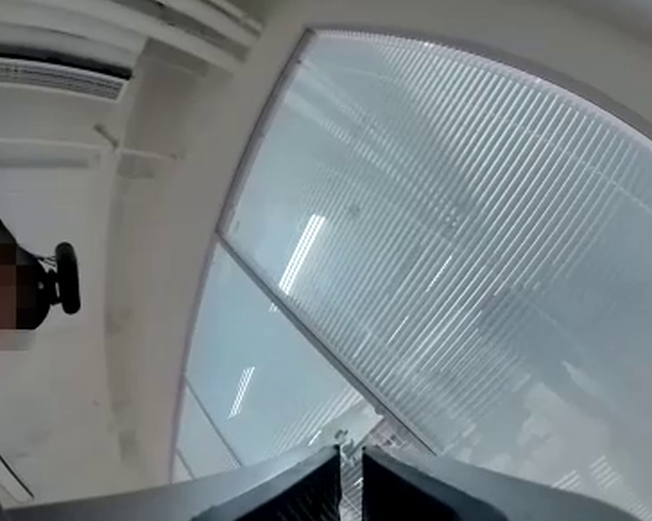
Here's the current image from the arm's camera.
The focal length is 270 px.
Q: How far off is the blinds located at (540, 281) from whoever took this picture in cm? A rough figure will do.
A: It's roughly 54 centimetres from the lens.
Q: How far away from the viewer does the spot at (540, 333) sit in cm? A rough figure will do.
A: Somewhere near 53 centimetres.
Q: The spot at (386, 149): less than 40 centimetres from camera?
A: Nope
